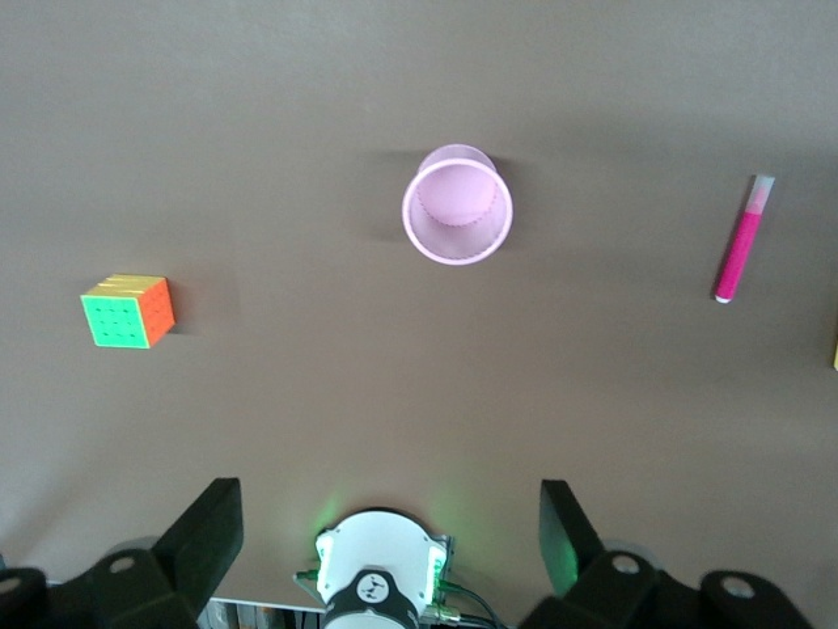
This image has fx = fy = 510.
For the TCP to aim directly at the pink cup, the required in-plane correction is 4.6 centimeters right and 14.8 centimeters up.
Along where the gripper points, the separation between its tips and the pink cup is 35.4 centimeters.
